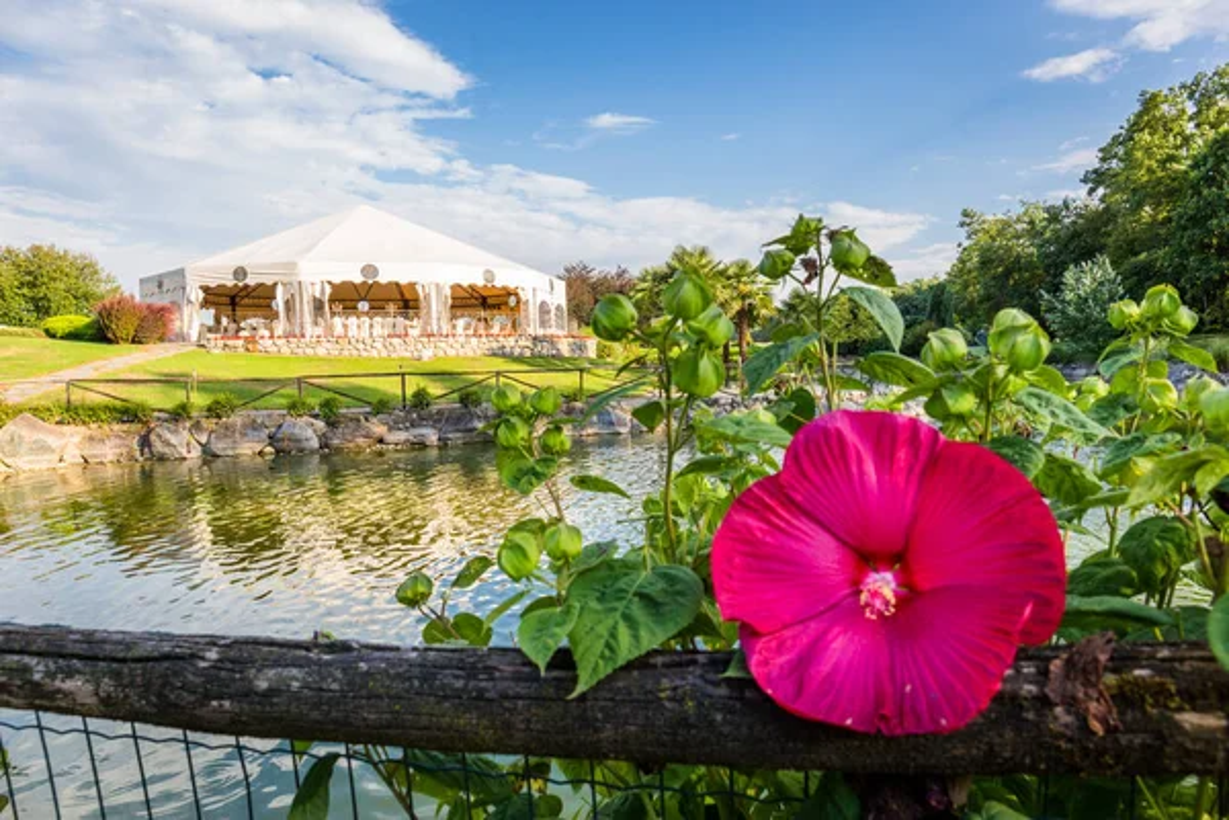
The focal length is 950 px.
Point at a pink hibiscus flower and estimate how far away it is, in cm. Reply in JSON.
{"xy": [890, 575], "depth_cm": 56.9}
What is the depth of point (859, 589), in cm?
57.1
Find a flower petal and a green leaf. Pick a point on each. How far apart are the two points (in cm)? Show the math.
Flower petal: pixel (988, 536), depth ≈ 56.4 cm
Green leaf: pixel (627, 613), depth ≈ 58.5 cm
Offset in the image plane ≈ 22.0 cm
Depth offset = 58.5 - 56.4 = 2.1 cm
Total distance = sqrt(offset in the image plane^2 + depth offset^2) = sqrt(22.0^2 + 2.1^2) = 22.1 cm
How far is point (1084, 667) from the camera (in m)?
0.577
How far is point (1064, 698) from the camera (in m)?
0.579
